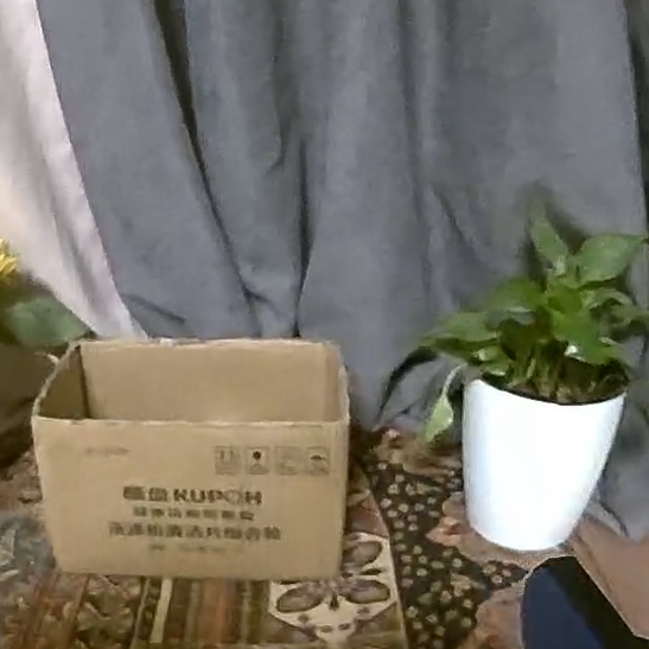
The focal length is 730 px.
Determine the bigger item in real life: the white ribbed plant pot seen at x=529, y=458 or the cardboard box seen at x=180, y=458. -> The cardboard box.
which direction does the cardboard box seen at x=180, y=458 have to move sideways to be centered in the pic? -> Right.
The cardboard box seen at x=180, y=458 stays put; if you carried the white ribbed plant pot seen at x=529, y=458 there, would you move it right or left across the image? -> Left.
